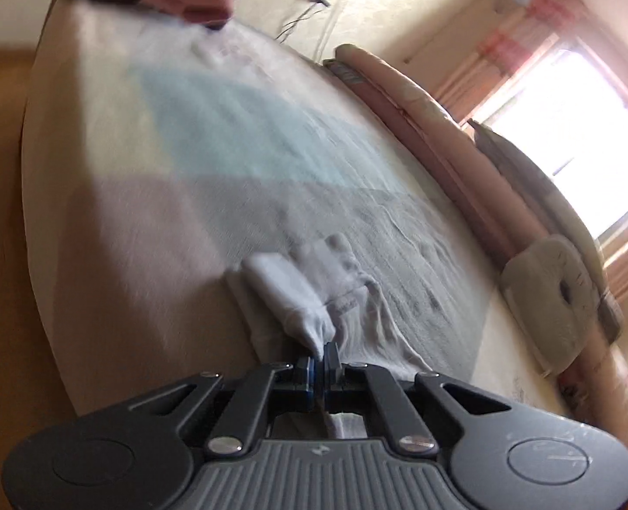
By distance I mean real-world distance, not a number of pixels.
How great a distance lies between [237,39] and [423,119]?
24.49 inches

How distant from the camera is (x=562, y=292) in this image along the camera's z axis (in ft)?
2.091

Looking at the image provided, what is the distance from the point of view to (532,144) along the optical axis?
209.7cm

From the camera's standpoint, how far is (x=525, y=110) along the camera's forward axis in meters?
2.065

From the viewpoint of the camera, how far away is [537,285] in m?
0.596

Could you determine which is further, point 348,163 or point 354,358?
point 348,163

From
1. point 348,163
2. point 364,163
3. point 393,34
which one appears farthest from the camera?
point 393,34

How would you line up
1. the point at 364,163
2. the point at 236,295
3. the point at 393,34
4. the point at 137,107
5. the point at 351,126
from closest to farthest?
the point at 236,295 → the point at 137,107 → the point at 364,163 → the point at 351,126 → the point at 393,34

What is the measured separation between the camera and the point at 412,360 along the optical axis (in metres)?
0.199

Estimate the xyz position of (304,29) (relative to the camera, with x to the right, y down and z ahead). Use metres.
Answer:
(-0.055, -1.211, 1.434)

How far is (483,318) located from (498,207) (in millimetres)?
537

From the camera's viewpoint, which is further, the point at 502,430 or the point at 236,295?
the point at 236,295

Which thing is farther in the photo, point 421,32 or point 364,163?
point 421,32

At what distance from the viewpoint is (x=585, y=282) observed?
632 mm

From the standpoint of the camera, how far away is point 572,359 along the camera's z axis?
0.551 metres

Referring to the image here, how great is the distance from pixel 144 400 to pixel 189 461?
0.028 metres

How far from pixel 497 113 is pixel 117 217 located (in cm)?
286.3

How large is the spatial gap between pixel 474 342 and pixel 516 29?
9.223 ft

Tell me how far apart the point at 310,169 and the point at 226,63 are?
0.218 metres

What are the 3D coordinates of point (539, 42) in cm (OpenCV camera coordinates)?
(173.8, -171.1, 166.5)

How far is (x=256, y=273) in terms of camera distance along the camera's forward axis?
0.501 feet

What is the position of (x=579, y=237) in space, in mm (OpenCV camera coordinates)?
(801, -68, 743)

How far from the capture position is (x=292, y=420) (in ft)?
0.410
